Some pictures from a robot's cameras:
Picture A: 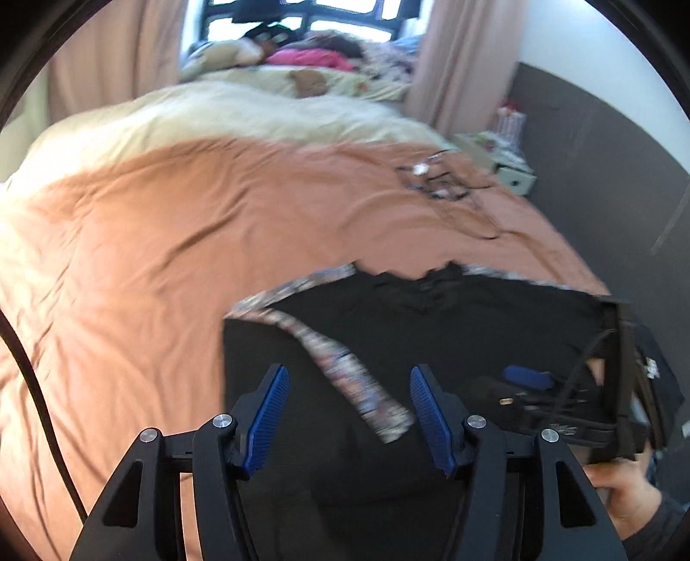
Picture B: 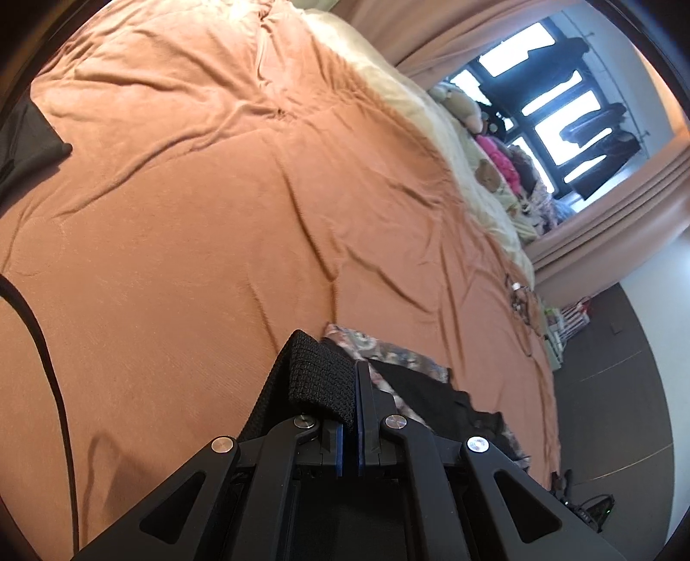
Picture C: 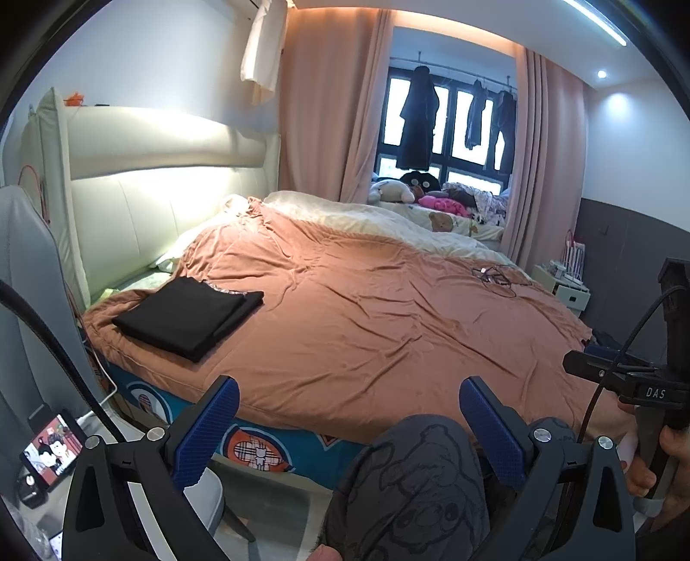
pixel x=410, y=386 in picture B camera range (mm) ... 249
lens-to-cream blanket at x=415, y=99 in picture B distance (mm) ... 644
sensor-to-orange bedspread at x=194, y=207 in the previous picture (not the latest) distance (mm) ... 194
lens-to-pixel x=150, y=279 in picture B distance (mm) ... 147
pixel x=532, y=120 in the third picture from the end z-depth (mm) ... 1067
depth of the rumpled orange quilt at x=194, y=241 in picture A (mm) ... 346
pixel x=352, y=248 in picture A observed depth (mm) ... 387
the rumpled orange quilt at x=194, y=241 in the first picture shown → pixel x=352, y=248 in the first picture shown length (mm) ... 242
